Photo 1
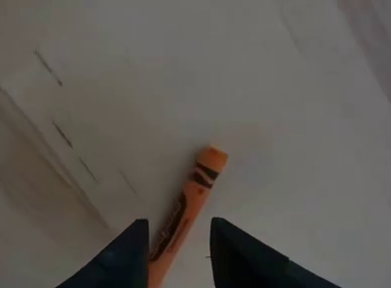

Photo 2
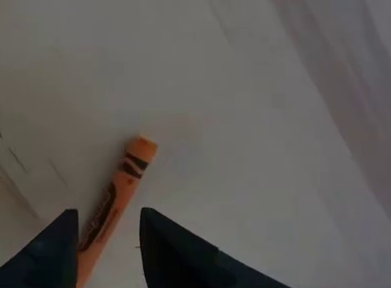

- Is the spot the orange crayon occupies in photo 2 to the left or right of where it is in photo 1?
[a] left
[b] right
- a
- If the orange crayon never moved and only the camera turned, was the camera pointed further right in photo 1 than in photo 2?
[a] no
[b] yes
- a
